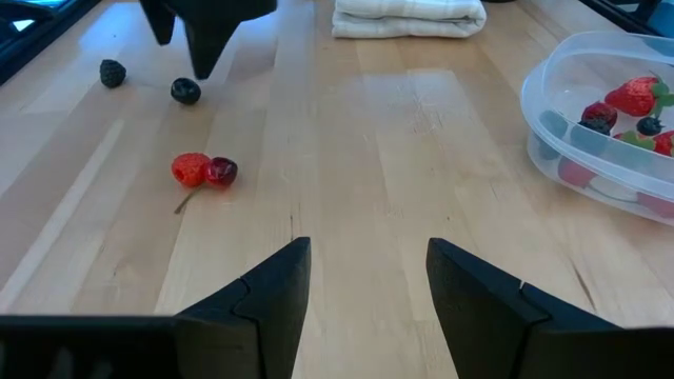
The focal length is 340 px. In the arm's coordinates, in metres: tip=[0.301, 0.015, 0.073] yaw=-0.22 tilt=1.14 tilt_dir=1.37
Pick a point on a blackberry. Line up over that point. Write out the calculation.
Blackberry: pixel (113, 72)
Spot straight below the gripper: (367, 350)
Error right in the image ~ -0.240 m
Error up in the image ~ 0.261 m
Image right, in the arm's axes = (cos(yaw), sin(yaw)) = (cos(-0.22), sin(-0.22)) = (0.976, -0.218)
Image up, in the arm's axes = (-sin(yaw), cos(yaw)) = (0.218, 0.976)
Move = error right * image right + error up * image up = -0.240 * (0.976, -0.218) + 0.261 * (0.218, 0.976) = (-0.177, 0.307) m
New position = tip + move = (0.301, 0.015) + (-0.177, 0.307) = (0.124, 0.322) m
Length of the move = sqrt((-0.177)**2 + 0.307**2) = 0.354 m
Already lined up (within 0.02 m)? 0.354 >= 0.02, so no
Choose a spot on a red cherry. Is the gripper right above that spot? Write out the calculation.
Red cherry: pixel (221, 167)
Spot straight below the gripper: (367, 350)
Error right in the image ~ -0.094 m
Error up in the image ~ 0.115 m
Image right, in the arm's axes = (cos(yaw), sin(yaw)) = (cos(-0.22), sin(-0.22)) = (0.976, -0.218)
Image up, in the arm's axes = (-sin(yaw), cos(yaw)) = (0.218, 0.976)
Move = error right * image right + error up * image up = -0.094 * (0.976, -0.218) + 0.115 * (0.218, 0.976) = (-0.067, 0.133) m
New position = tip + move = (0.301, 0.015) + (-0.067, 0.133) = (0.234, 0.148) m
Length of the move = sqrt((-0.067)**2 + 0.133**2) = 0.149 m
Lined up (within 0.02 m)? 0.149 >= 0.02, so no
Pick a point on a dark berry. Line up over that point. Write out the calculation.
Dark berry: pixel (185, 91)
Spot straight below the gripper: (367, 350)
Error right in the image ~ -0.152 m
Error up in the image ~ 0.219 m
Image right, in the arm's axes = (cos(yaw), sin(yaw)) = (cos(-0.22), sin(-0.22)) = (0.976, -0.218)
Image up, in the arm's axes = (-sin(yaw), cos(yaw)) = (0.218, 0.976)
Move = error right * image right + error up * image up = -0.152 * (0.976, -0.218) + 0.219 * (0.218, 0.976) = (-0.101, 0.247) m
New position = tip + move = (0.301, 0.015) + (-0.101, 0.247) = (0.200, 0.262) m
Length of the move = sqrt((-0.101)**2 + 0.247**2) = 0.267 m
Already lined up (within 0.02 m)? 0.267 >= 0.02, so no
